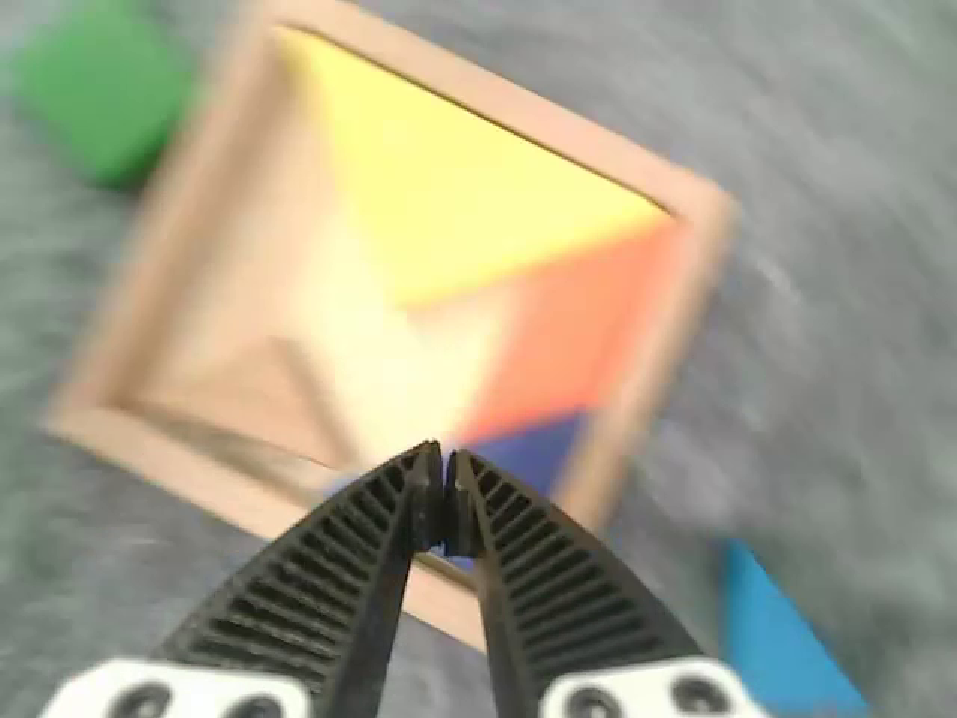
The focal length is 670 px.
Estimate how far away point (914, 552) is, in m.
0.17
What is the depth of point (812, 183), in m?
0.17
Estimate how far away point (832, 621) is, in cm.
16.7
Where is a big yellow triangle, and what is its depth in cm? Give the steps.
Pixel: (459, 202)
Endpoints: (387, 295), (476, 115)
Apparent span = √((476 − 387)² + (295 − 115)²) = 201 px
Actual span ≈ 4.8 cm
Distance = focal length × actual span / apparent span = 670 × 4.8 / 201 = 16.0 cm
